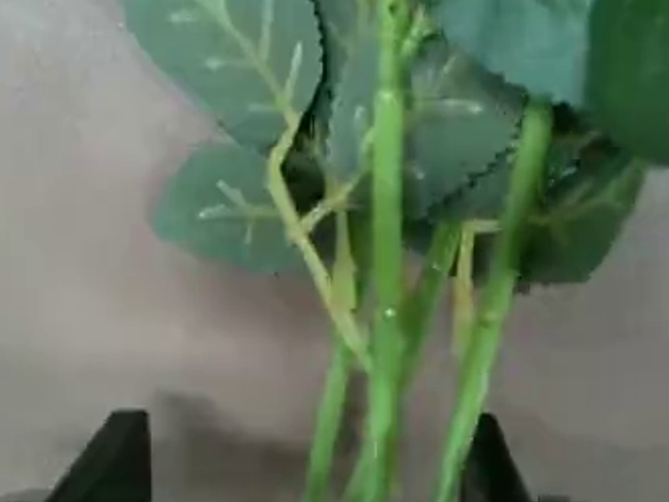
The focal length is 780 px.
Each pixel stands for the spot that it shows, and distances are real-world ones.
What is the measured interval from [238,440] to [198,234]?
1.88 inches

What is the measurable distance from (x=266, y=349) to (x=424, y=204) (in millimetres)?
56

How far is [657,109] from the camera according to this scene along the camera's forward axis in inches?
3.40

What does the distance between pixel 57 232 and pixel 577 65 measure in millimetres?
116

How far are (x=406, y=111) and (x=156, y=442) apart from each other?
0.10 meters

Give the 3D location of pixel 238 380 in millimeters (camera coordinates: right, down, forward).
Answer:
(-21, 28, 174)

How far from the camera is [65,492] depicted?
0.391 ft

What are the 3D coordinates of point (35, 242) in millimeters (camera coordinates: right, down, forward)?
(-64, -2, 169)

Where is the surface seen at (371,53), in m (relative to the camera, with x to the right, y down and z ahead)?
(0.006, -0.034, 0.130)

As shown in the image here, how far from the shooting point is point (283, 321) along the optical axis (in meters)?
0.17

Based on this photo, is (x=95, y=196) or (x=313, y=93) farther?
(x=95, y=196)

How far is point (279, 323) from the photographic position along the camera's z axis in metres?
0.17

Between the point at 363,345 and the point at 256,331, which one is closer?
the point at 363,345

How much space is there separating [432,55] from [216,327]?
8.0cm

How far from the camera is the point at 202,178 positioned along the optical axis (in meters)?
0.16

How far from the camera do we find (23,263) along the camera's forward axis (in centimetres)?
17.0

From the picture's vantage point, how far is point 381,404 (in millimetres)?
138

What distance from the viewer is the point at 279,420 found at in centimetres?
17.5

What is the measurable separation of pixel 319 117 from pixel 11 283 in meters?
0.08

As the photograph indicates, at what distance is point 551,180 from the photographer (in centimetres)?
12.6

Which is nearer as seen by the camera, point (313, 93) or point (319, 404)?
point (313, 93)
